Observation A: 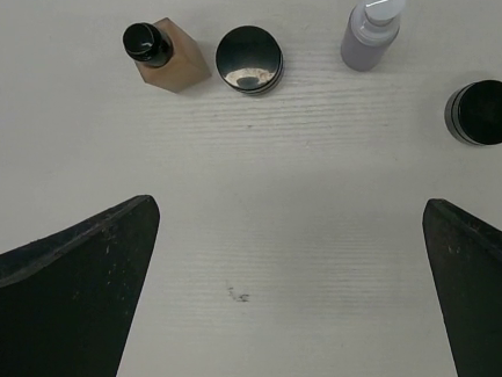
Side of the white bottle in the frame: right.
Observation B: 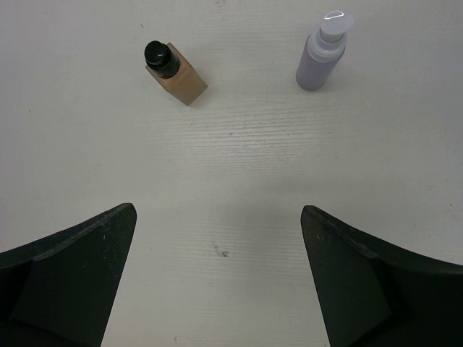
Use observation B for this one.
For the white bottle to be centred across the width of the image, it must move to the left.
